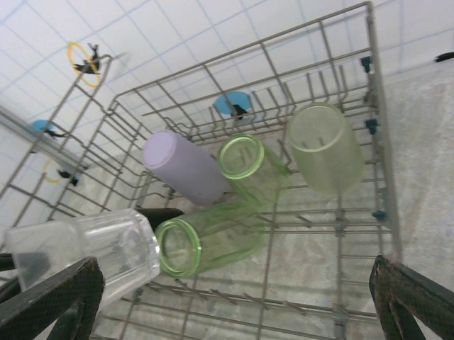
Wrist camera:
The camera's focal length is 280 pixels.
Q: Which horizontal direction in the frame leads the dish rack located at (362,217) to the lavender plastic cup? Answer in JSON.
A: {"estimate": "left"}
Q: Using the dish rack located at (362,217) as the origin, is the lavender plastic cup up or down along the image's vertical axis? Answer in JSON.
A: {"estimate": "up"}
